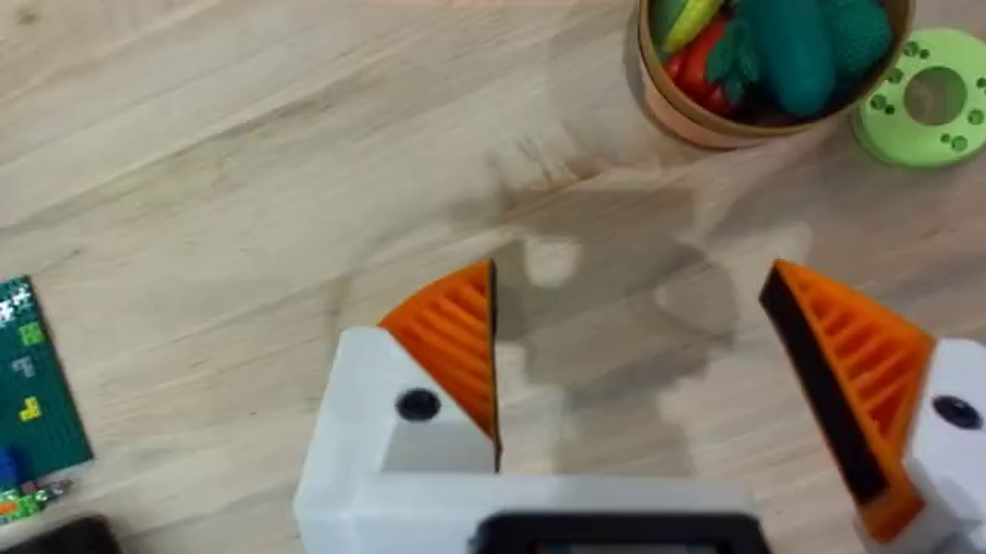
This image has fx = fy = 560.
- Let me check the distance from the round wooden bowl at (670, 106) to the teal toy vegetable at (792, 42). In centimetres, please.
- I get 7.6 cm.
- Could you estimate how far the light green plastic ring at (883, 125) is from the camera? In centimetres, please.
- About 36.8 cm from the camera.
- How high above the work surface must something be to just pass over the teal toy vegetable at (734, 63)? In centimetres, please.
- It reaches 9.7 cm.
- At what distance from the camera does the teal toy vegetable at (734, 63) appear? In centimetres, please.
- 31.3 cm or so.
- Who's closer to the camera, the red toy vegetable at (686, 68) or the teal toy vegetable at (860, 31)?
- The teal toy vegetable is closer.
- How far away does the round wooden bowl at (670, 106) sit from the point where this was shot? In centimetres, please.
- 34.1 cm or so.
